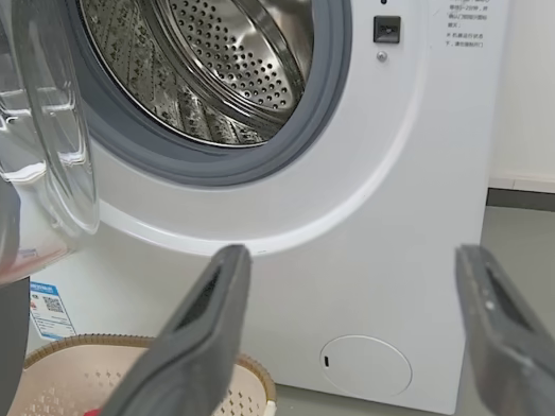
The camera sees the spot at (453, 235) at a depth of 48.2 cm.
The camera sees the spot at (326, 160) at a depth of 51.3 cm.
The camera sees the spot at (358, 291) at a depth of 55.7 cm.
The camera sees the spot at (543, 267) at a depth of 88.3 cm.
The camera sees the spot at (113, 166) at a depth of 61.0 cm.
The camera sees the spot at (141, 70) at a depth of 85.3 cm.
